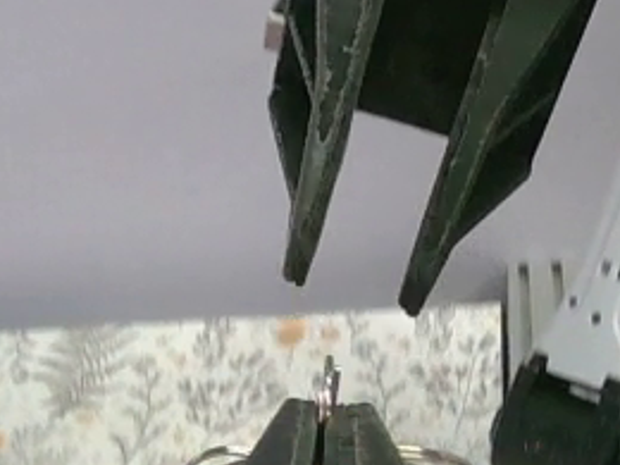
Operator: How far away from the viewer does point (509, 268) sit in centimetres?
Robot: 86.0
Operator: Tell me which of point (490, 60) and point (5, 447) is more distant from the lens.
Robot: point (5, 447)
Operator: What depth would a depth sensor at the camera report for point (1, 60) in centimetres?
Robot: 81.8
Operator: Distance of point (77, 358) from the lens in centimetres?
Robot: 86.7
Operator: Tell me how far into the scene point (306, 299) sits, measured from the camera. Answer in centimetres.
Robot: 92.0
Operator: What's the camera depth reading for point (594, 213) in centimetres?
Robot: 81.8
